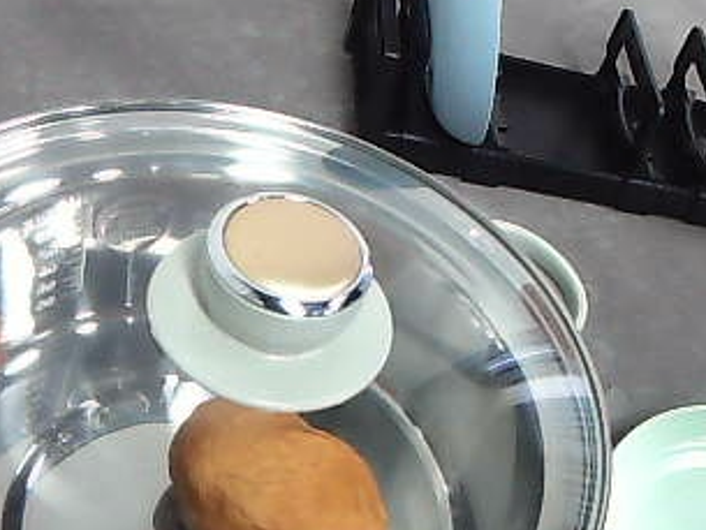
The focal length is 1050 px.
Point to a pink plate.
not in frame

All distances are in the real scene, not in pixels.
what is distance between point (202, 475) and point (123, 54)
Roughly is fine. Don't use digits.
thirty-six centimetres

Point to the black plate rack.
(653, 149)

